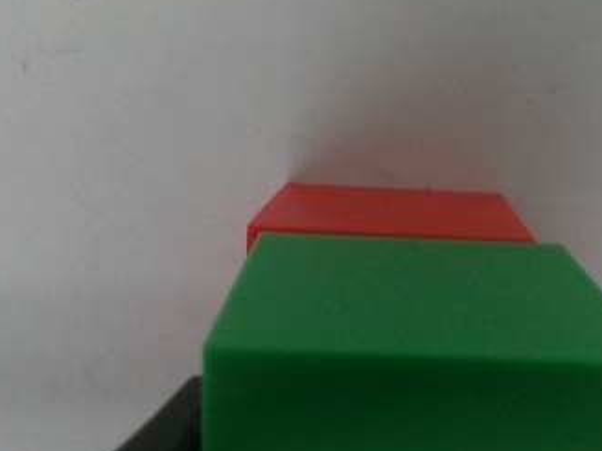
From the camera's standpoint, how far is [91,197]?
19.4 centimetres

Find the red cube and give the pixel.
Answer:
(389, 216)

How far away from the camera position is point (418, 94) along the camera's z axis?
7.21 inches

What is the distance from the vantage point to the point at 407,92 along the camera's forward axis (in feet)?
0.601

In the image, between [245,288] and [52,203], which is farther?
[52,203]

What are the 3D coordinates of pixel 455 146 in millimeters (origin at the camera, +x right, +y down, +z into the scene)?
(35, -18, 184)

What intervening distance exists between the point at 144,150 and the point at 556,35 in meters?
0.095

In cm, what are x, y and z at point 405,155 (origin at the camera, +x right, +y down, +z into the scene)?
(2.4, -1.6, 18.6)

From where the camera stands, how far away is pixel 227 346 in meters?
0.102

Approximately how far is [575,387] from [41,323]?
0.137 metres

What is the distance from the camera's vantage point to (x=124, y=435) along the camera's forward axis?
20.4 cm

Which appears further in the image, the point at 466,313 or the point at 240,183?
the point at 240,183

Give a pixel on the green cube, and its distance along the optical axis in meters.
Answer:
[429, 413], 0.103 meters

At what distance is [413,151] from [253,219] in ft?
0.130

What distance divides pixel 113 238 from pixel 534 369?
4.67 inches

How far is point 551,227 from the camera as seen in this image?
185mm

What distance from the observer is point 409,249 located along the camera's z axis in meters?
0.147

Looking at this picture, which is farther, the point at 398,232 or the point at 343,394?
the point at 398,232

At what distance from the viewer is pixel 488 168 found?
0.606 feet
